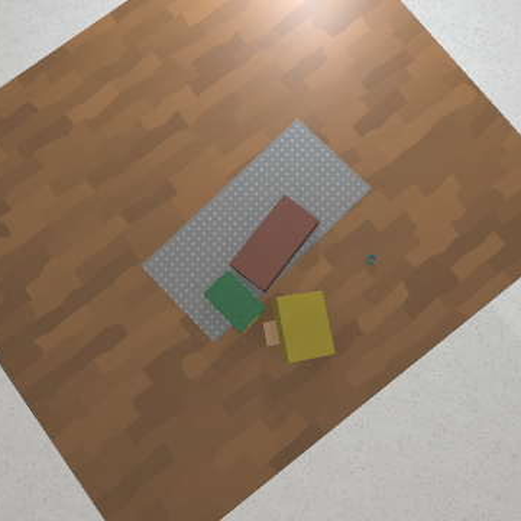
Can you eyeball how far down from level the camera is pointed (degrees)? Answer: 80
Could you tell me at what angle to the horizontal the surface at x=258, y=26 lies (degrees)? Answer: 0
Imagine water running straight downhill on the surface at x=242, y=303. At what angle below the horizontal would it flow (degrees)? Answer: 0
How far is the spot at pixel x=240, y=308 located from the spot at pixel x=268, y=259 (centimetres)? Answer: 10.9
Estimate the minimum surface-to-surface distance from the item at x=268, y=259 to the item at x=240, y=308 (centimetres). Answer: 0.9
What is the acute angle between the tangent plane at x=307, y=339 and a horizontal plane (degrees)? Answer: 23
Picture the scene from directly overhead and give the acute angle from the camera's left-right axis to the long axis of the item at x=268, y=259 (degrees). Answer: 52
